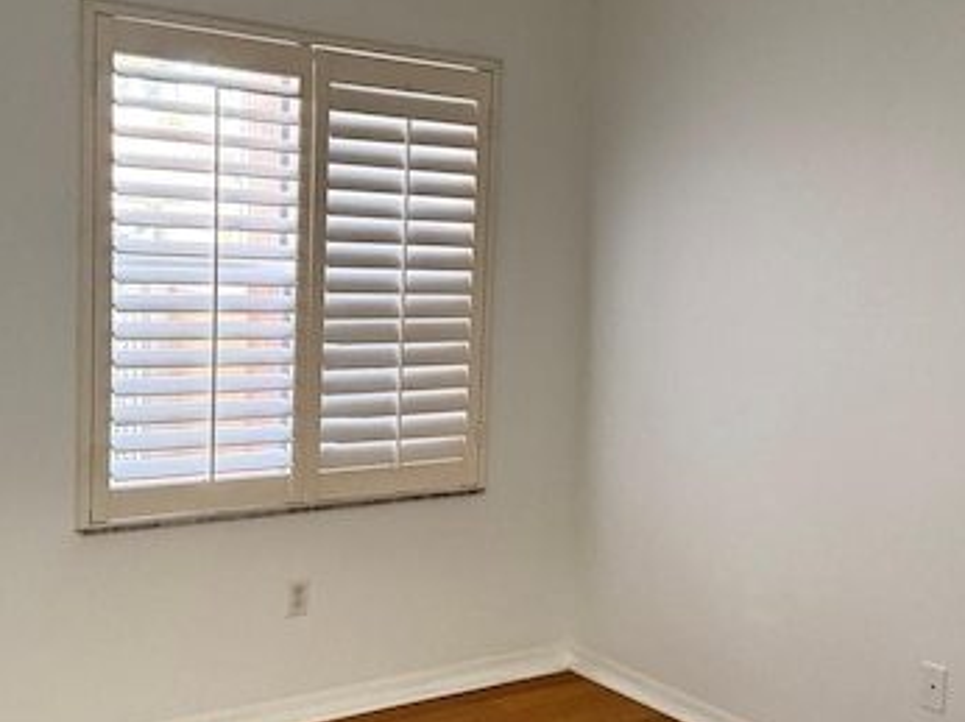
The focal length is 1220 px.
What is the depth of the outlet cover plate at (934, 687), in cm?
299.4
